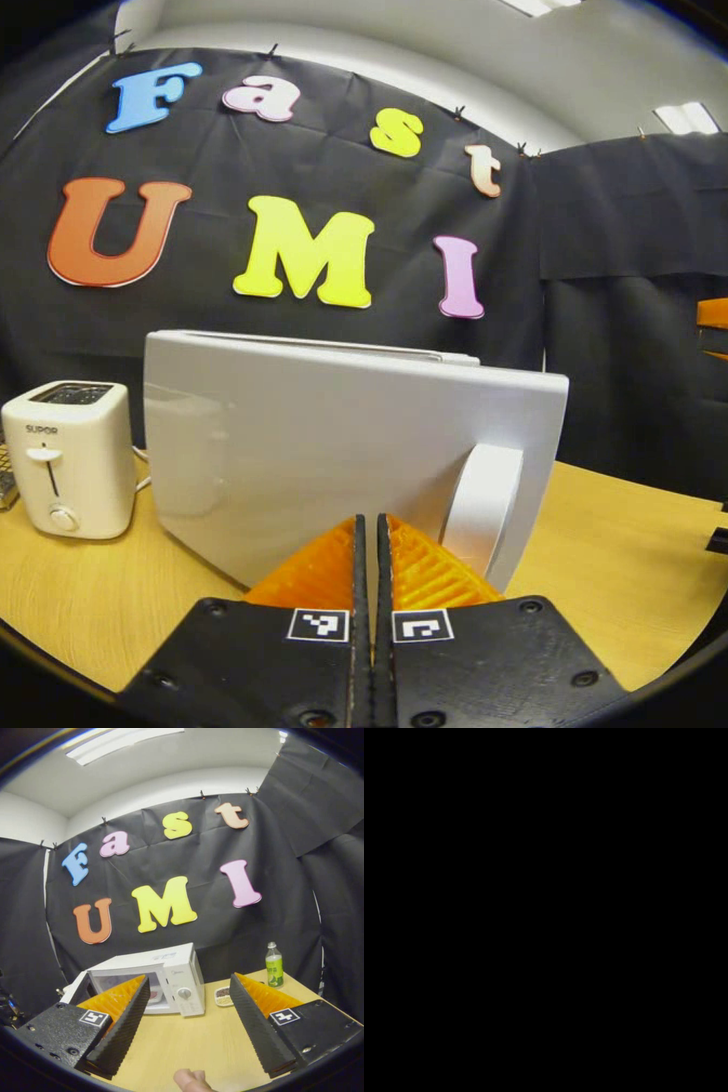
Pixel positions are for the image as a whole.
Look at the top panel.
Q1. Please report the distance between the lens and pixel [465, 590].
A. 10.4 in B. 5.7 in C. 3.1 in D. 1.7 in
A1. C

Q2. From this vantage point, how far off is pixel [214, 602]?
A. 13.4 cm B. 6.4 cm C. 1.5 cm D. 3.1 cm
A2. B

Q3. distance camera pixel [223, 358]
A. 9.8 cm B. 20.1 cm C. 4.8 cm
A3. B

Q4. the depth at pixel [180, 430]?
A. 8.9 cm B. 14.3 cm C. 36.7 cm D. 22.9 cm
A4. D

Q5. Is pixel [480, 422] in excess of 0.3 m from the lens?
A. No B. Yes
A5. A

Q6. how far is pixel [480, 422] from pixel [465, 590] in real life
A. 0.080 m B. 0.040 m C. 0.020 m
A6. A

